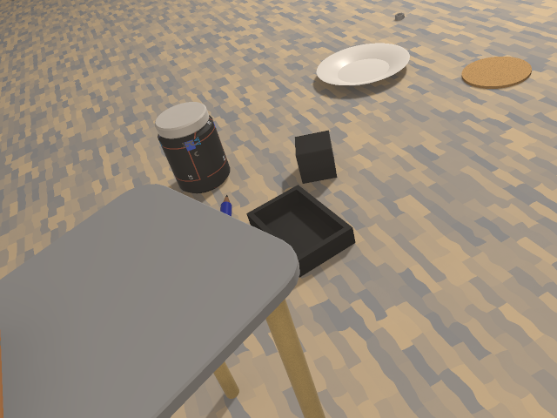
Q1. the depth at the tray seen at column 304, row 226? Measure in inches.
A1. 22.4 inches.

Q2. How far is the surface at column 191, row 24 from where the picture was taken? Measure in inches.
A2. 50.4 inches.

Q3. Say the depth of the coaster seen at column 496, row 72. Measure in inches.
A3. 28.8 inches.

